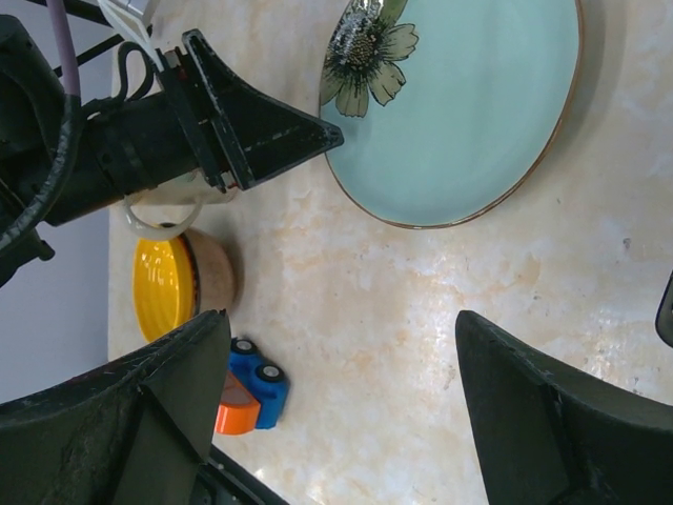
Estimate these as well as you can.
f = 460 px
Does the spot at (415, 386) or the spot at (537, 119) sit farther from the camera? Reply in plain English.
Looks like the spot at (415, 386).
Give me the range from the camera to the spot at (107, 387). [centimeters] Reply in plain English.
Maybe 8.3cm.
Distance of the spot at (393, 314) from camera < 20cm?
no
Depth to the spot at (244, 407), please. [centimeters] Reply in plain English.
I'd estimate 41.2cm.
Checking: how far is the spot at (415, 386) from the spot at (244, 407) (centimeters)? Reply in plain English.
It's about 16.2cm.
